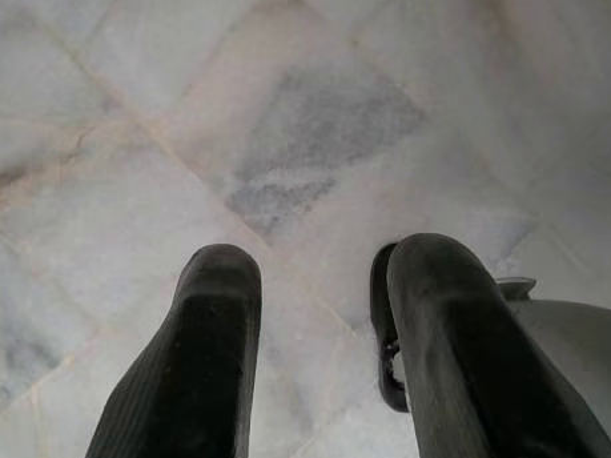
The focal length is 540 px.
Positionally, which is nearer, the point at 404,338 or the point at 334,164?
the point at 404,338

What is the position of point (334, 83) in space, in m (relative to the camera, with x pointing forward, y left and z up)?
(0.648, -0.035, 0.173)

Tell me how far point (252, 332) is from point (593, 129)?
2.172 ft

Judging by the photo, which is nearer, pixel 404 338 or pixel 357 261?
pixel 404 338

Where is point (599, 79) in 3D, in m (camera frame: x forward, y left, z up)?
(0.628, -0.337, 0.172)

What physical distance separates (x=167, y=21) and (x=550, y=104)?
46.7cm

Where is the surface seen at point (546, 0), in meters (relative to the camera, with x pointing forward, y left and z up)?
(0.633, -0.279, 0.265)

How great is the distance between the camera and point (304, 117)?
649mm

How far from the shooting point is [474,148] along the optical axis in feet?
2.091

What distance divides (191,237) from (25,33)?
0.335 metres

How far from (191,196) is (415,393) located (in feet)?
1.960

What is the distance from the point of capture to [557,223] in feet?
2.083

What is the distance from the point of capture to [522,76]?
2.077ft

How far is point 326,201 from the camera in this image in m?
0.648

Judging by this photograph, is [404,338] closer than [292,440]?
Yes

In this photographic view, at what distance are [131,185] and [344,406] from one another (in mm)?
375

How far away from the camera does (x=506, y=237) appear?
0.638 m

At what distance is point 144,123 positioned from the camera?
2.175 feet

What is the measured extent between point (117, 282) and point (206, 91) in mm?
261

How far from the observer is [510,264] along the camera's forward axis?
638 millimetres

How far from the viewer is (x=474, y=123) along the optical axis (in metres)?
0.636
